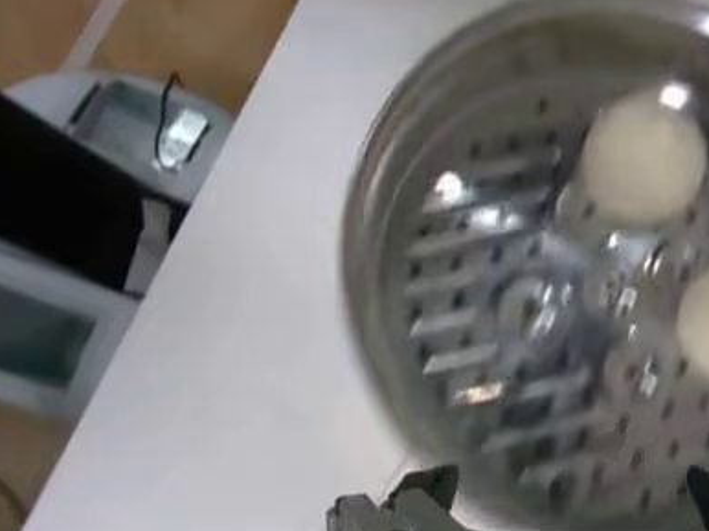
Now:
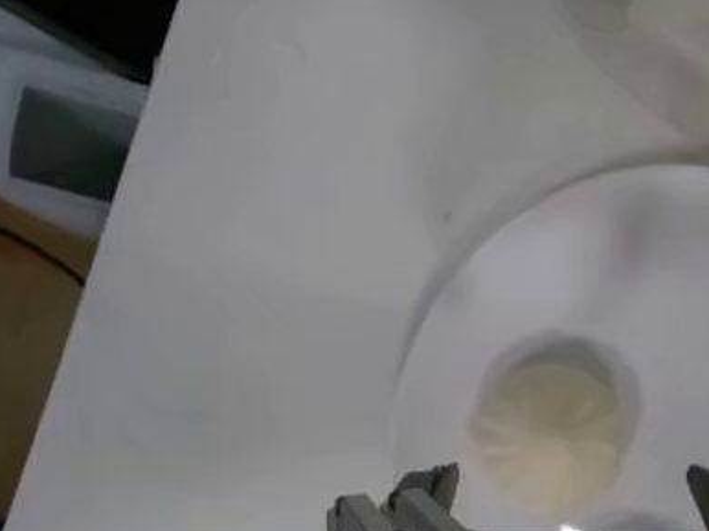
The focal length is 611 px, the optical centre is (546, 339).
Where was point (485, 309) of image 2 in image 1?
out of view
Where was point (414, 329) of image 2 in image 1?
out of view
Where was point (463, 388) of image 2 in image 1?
out of view
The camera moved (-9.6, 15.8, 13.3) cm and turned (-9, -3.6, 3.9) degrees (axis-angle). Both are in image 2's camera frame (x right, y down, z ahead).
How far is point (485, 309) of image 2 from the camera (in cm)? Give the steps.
In image 1: out of view, so can't triangulate
Estimated depth ≈ 33.1 cm
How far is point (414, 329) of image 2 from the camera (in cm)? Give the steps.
In image 1: out of view, so can't triangulate
Estimated depth ≈ 34.1 cm
